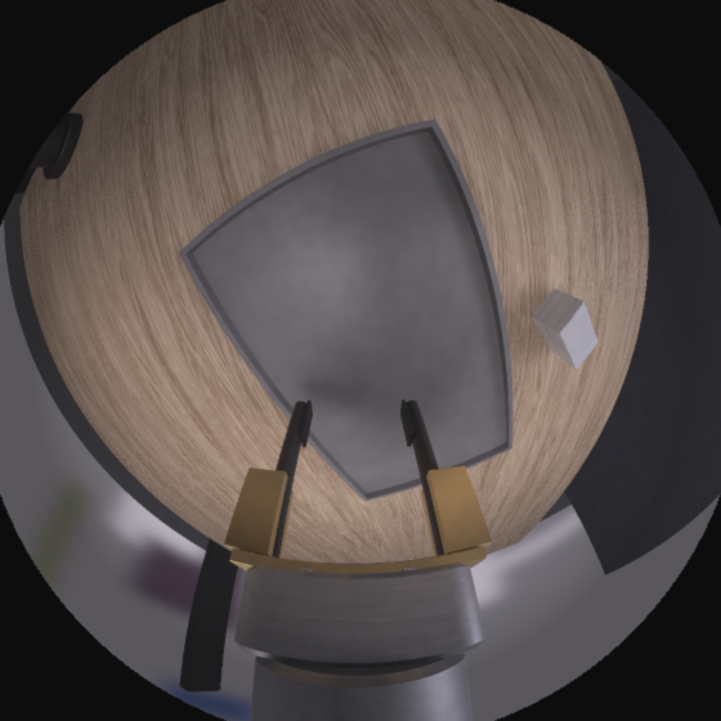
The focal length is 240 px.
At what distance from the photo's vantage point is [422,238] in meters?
0.134

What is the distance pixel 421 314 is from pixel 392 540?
0.434 m

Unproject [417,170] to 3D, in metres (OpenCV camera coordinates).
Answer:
(0.035, -0.117, 0.112)

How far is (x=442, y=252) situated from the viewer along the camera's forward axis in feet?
0.453

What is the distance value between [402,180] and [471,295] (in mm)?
90

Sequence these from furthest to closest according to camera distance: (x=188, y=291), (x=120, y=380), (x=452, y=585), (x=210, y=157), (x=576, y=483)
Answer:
(x=576, y=483) > (x=120, y=380) > (x=188, y=291) > (x=210, y=157) > (x=452, y=585)

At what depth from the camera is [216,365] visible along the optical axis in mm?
176

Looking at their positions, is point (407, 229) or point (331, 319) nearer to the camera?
point (407, 229)

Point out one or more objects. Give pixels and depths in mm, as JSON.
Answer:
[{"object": "tray", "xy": [368, 304], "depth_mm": 154}, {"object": "block", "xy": [567, 327], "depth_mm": 127}]

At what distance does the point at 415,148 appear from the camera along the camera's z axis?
0.342ft

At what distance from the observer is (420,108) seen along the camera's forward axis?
0.090m

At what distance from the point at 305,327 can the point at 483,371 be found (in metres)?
0.146

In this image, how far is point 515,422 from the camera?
0.727ft

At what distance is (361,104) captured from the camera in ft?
0.293

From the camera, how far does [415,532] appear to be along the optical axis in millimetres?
354

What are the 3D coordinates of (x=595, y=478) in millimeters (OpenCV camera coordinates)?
(830, 416, 473)

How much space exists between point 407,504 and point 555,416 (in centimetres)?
23.2

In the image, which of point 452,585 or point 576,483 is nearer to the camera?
point 452,585
